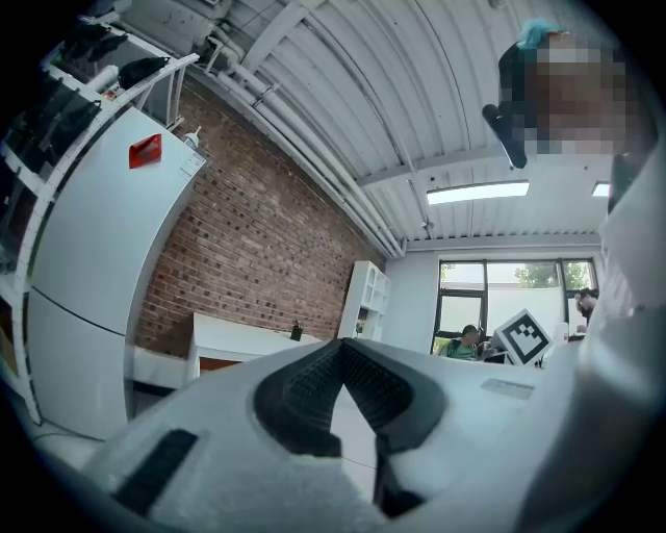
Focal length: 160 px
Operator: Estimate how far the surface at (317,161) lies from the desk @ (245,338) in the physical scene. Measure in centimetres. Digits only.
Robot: 178.4
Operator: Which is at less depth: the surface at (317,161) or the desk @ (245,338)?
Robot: desk @ (245,338)
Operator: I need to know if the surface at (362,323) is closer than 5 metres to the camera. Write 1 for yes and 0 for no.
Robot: 1
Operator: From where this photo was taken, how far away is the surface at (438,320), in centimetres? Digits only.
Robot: 272.1
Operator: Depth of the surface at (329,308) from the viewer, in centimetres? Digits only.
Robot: 207.2
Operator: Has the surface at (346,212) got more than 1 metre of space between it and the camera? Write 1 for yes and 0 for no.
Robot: 1
